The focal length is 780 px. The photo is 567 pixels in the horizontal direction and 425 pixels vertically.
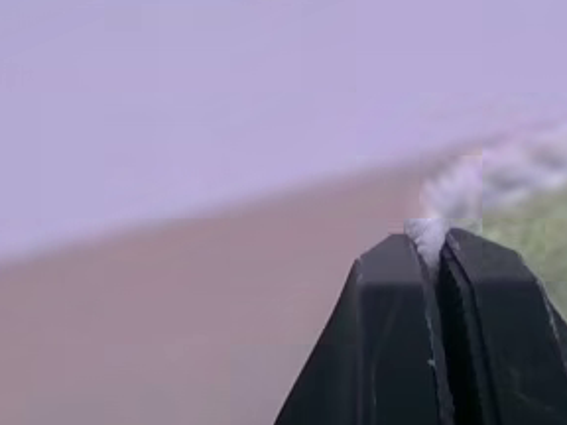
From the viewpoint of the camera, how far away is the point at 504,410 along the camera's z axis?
0.06m

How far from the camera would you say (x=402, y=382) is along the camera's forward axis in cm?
6.4

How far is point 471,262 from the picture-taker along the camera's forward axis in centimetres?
8.0

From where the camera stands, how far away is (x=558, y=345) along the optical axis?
0.221ft

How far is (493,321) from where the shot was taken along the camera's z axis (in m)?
0.07
